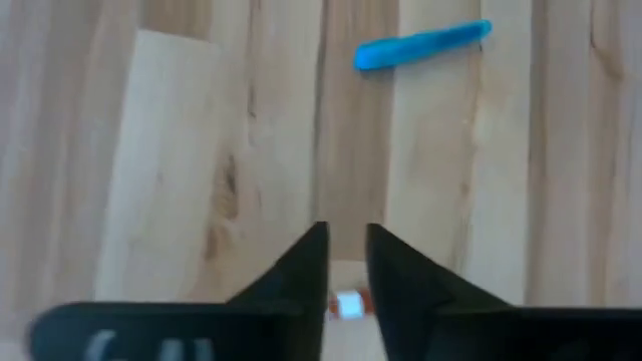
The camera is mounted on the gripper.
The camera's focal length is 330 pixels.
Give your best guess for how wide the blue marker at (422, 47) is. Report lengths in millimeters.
14 millimeters.
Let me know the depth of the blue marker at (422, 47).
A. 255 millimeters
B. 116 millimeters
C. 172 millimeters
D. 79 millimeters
C.
